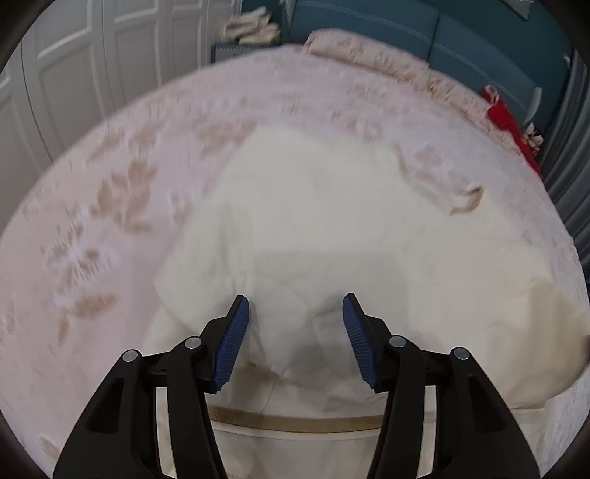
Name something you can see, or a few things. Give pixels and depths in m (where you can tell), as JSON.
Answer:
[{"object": "large cream garment", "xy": [317, 206]}, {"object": "pink floral bedspread", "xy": [111, 177], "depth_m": 0.211}]

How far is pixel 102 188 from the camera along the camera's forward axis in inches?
7.86

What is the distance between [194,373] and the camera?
6.0 cm

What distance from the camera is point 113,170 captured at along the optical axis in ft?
0.718

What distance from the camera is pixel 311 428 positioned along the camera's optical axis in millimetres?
103

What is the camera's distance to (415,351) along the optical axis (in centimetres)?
6.6

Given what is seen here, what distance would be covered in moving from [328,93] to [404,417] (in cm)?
58.6

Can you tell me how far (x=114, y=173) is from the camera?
0.216 meters

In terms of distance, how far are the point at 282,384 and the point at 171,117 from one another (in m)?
0.401

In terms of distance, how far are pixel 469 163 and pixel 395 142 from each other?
9.79 inches

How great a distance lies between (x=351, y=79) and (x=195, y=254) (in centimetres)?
77.7

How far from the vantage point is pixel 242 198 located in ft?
0.557

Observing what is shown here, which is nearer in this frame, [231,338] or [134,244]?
[231,338]

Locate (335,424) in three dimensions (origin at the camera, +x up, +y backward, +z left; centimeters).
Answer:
(-11.6, -10.6, -2.6)

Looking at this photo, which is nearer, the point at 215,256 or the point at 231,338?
the point at 231,338

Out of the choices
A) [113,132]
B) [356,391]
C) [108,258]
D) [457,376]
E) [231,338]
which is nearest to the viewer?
[457,376]

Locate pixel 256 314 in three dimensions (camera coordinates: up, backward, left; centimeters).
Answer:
(-4.5, -13.0, 2.3)

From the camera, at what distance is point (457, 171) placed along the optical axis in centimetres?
36.1
